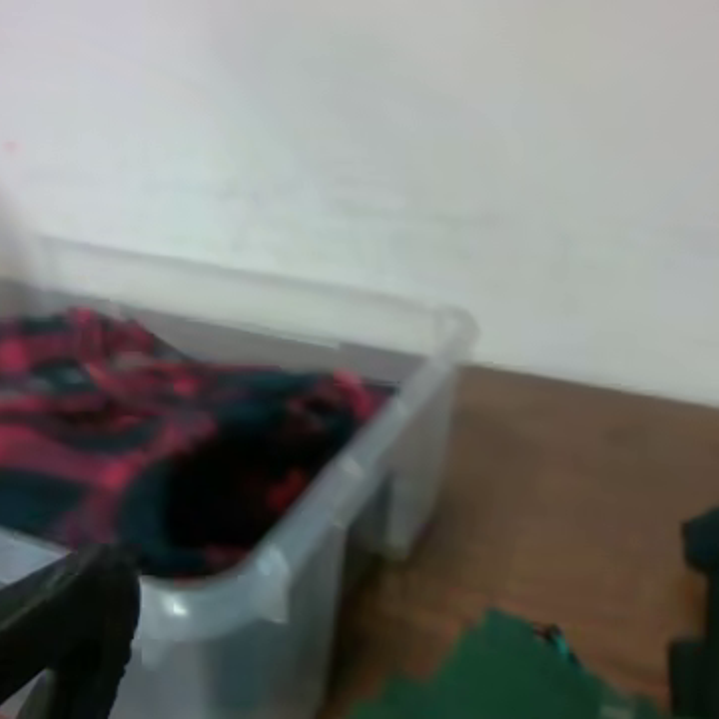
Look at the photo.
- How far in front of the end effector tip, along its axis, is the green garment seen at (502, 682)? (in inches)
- 4.1 in
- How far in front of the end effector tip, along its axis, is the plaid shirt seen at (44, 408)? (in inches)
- 7.9 in
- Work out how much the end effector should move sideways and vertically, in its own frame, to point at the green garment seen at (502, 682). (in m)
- right by 0.018 m; down by 0.149 m
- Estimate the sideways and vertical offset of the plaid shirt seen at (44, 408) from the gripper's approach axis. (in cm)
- left by 20.0 cm; down by 8.1 cm
